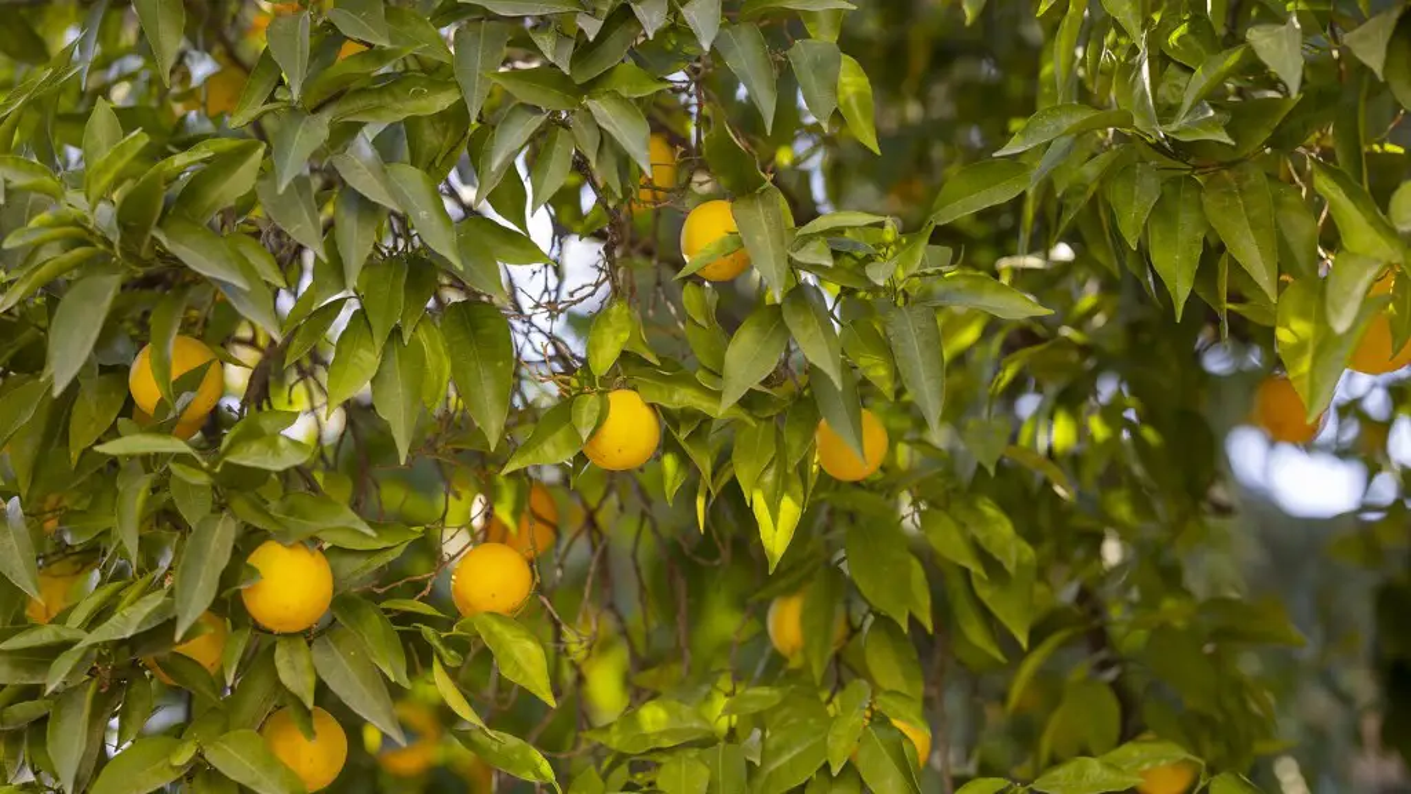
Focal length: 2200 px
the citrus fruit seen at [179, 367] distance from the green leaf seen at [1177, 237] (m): 0.8
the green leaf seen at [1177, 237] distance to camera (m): 1.6
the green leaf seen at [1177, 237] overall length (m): 0.1
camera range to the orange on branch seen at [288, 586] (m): 1.5
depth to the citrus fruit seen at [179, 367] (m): 1.7
